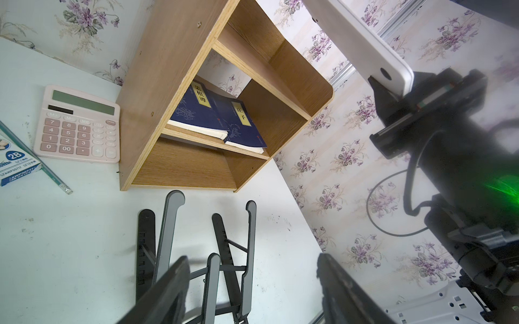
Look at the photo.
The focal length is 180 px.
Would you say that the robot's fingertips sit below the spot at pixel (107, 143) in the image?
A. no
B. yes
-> B
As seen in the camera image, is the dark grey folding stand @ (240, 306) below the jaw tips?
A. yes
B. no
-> A
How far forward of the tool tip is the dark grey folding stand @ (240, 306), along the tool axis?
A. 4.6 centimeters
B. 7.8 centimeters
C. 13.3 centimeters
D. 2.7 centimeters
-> C
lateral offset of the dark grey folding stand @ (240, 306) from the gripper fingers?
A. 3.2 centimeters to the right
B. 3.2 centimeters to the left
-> B
